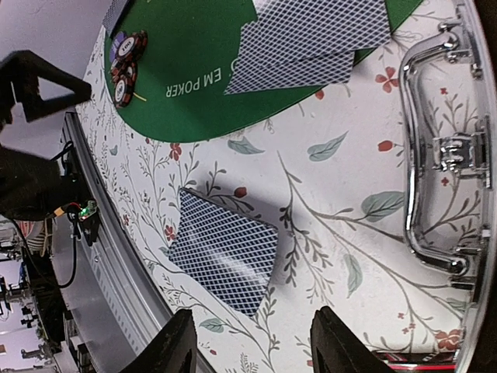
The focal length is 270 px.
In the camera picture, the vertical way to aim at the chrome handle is up.
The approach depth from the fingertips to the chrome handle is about 41 mm.
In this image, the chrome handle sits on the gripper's right.
